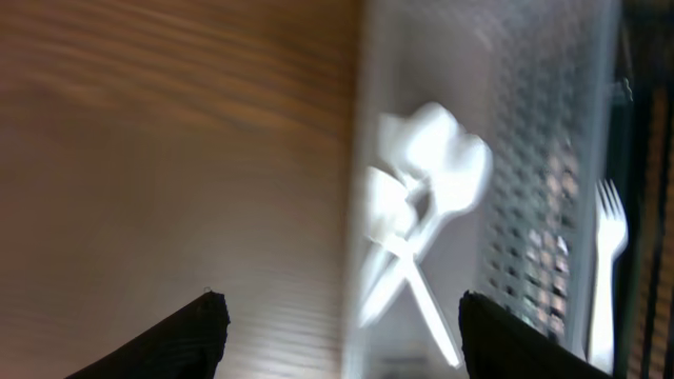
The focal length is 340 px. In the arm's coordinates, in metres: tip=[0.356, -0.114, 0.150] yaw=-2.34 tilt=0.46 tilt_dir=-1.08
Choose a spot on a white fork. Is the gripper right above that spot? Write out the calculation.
White fork: pixel (612, 220)
Spot straight below the gripper: (305, 231)
Gap right in the picture ≈ 0.250 m
Gap up in the picture ≈ 0.007 m
Picture right, in the arm's axes = (cos(yaw), sin(yaw)) = (cos(-2.34), sin(-2.34)) = (-0.696, -0.718)
Picture up, in the arm's axes = (-sin(yaw), cos(yaw)) = (0.718, -0.696)
Move = gap right · picture right + gap up · picture up = 0.250 · (-0.696, -0.718) + 0.007 · (0.718, -0.696) = (-0.169, -0.184) m
Goal = tip + move = (0.356, -0.114) + (-0.169, -0.184) = (0.187, -0.298) m
Length of the move = √((-0.169)² + (-0.184)²) = 0.250 m
Lined up (within 0.02 m)? 0.250 ≥ 0.02, so no
